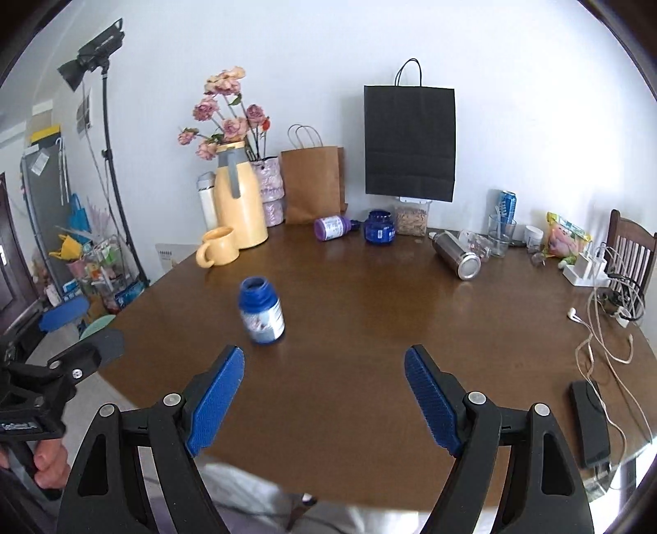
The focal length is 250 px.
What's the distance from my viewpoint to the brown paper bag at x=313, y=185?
Roughly 758 mm
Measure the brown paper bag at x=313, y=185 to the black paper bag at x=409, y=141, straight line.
Roughly 327 mm
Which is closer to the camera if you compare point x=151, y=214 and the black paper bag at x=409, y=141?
The black paper bag at x=409, y=141
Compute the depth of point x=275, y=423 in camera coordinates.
Roughly 269 mm
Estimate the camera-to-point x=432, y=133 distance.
Roughly 528 mm
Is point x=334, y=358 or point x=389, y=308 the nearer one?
Point x=334, y=358
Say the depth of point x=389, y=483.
Roughly 194 mm
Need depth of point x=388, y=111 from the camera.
Roughly 544 mm
